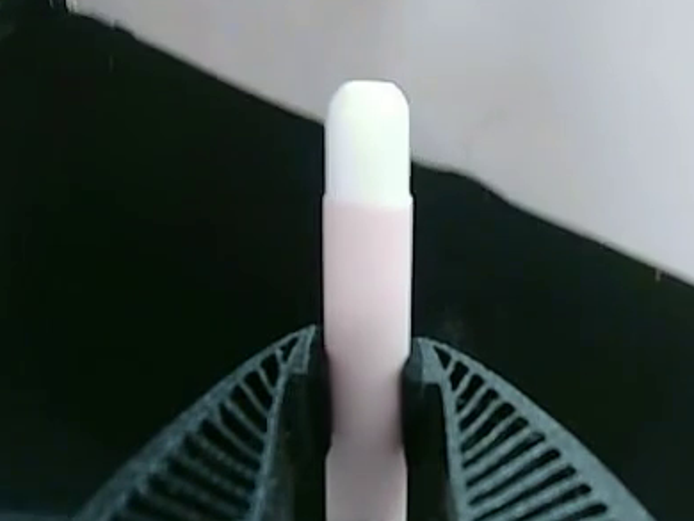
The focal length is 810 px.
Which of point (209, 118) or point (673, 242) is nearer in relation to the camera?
point (673, 242)

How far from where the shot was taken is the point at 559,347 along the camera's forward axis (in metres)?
0.445

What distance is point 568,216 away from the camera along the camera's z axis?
47.0 cm

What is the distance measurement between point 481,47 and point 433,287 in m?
0.146

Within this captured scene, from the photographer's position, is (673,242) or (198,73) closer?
(673,242)

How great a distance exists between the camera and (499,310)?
1.528ft

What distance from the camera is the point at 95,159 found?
573 millimetres

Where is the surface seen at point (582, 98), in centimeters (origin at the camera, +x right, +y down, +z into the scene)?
(12.0, -8.3, 40.3)

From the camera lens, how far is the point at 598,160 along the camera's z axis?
42.7cm

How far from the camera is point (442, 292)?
47.9 cm

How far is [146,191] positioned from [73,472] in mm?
197

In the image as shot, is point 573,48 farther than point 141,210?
No

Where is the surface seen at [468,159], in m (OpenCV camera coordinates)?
(0.074, -0.062, 0.484)

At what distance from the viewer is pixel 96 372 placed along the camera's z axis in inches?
18.15

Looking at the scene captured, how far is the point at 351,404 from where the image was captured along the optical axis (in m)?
0.131

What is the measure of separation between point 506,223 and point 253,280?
163mm

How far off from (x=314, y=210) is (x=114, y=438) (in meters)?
0.183
